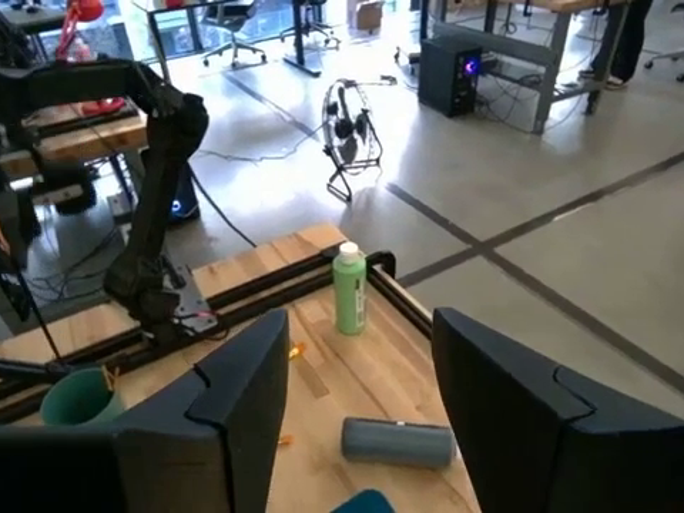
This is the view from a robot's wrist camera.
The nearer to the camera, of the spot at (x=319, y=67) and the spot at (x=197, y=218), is the spot at (x=197, y=218).
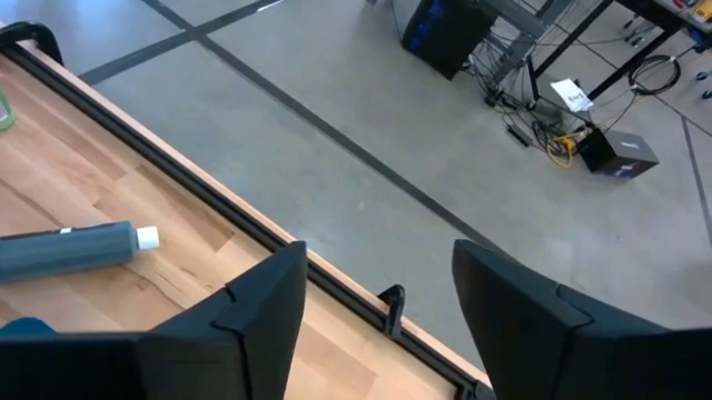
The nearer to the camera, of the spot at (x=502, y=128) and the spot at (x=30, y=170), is the spot at (x=30, y=170).
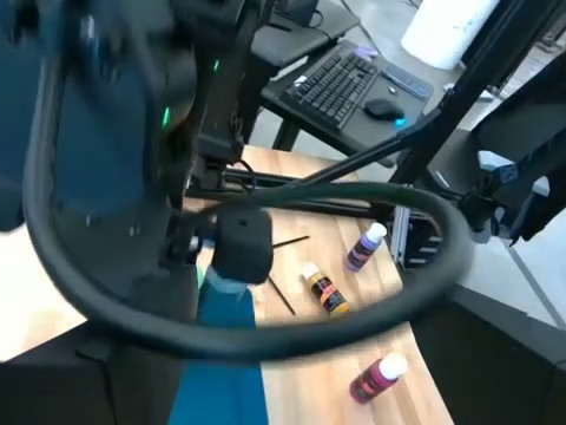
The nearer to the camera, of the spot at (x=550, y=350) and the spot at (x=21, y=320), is the spot at (x=550, y=350).
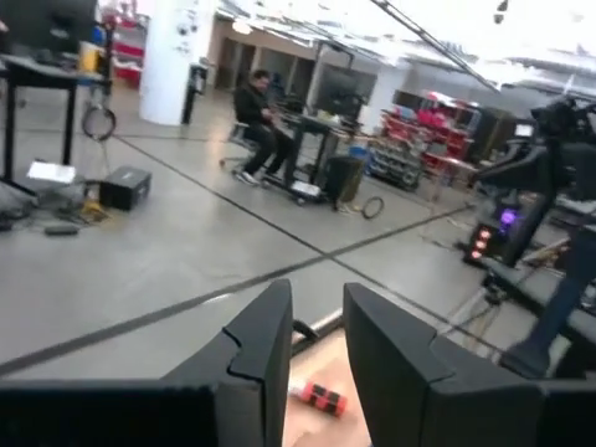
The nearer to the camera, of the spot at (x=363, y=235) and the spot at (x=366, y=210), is the spot at (x=363, y=235).
